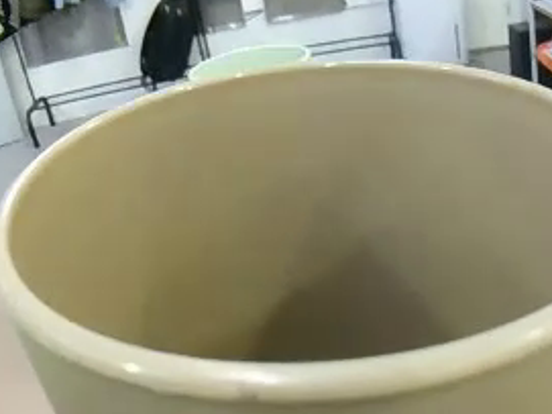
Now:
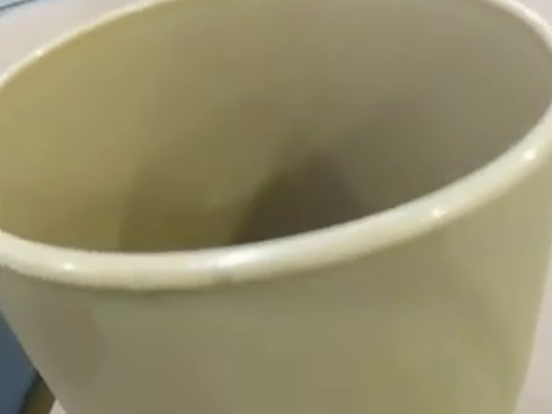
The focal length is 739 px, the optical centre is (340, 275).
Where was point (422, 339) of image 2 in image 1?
moved
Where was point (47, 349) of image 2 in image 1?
on the gripper
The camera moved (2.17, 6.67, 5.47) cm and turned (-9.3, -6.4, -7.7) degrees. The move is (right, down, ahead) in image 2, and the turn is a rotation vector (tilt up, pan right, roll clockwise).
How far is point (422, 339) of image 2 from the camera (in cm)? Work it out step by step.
Same point in image 1: it moved, so can't triangulate
Depth by eye ≈ 7.1 cm
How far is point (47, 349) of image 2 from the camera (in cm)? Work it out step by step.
Same point in image 1: it moves with the camera, so can't triangulate
Depth by eye ≈ 7.4 cm
